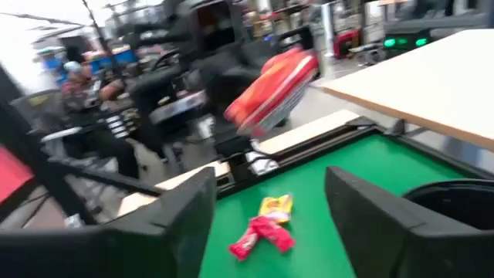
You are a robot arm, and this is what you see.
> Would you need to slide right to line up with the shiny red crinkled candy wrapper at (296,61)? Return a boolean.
true
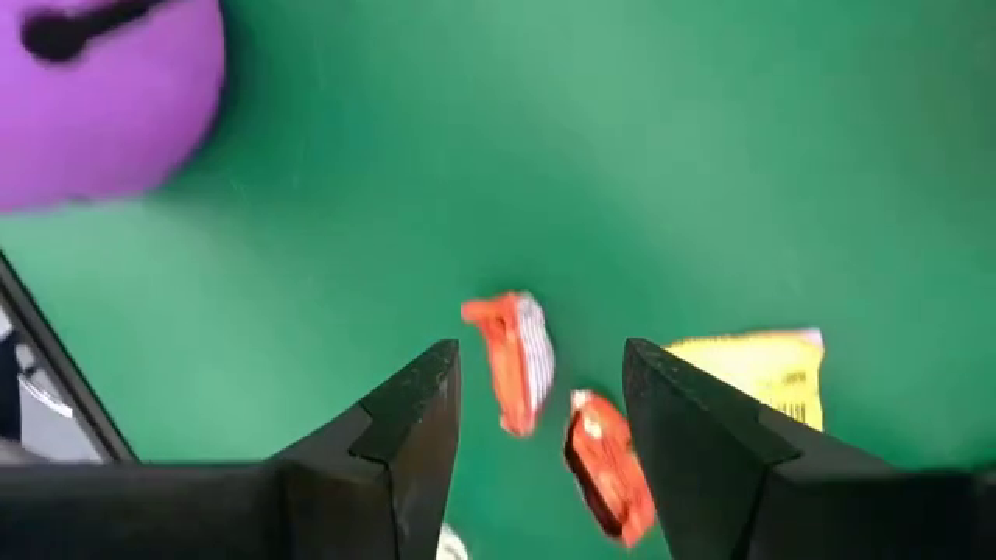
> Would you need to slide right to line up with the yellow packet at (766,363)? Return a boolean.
true
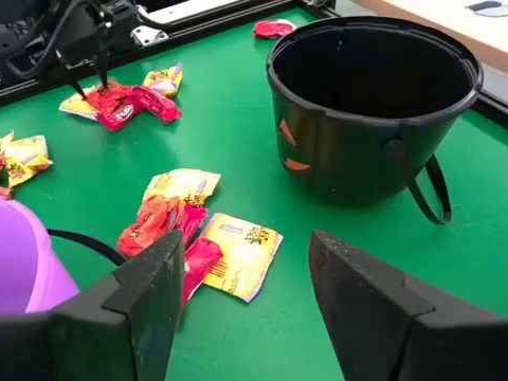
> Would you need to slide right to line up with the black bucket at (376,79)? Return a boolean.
true
